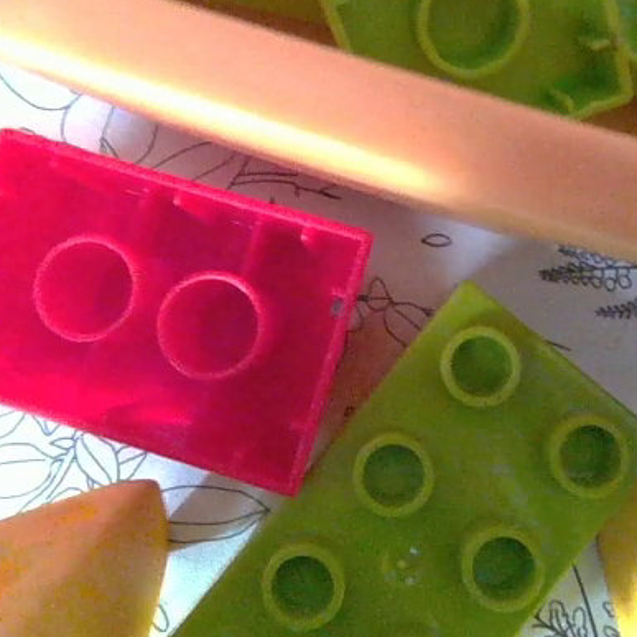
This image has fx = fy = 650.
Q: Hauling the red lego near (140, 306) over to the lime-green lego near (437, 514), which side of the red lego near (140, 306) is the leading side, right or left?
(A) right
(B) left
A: (A) right
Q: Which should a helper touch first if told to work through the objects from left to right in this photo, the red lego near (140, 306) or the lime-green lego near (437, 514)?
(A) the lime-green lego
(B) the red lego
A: (B) the red lego
